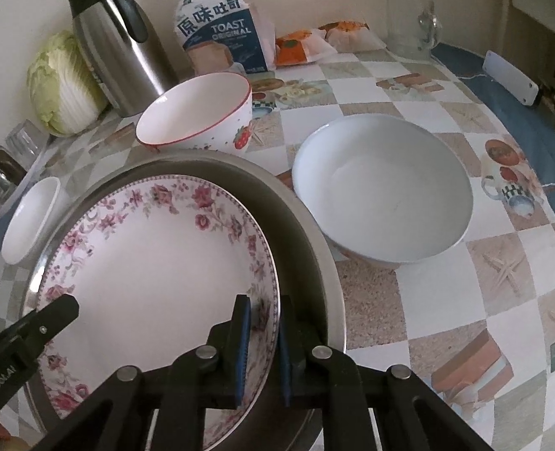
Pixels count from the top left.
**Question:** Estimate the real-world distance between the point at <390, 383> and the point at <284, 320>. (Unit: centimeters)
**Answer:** 4.7 centimeters

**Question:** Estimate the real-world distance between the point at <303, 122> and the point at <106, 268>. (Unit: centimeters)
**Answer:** 23.1 centimeters

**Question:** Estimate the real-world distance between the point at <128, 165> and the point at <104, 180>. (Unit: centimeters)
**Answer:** 2.5 centimeters

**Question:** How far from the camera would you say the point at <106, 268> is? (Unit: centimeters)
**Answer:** 16.2 centimeters

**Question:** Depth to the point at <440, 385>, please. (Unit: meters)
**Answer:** 0.117 meters

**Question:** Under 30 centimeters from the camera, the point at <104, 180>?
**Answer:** Yes

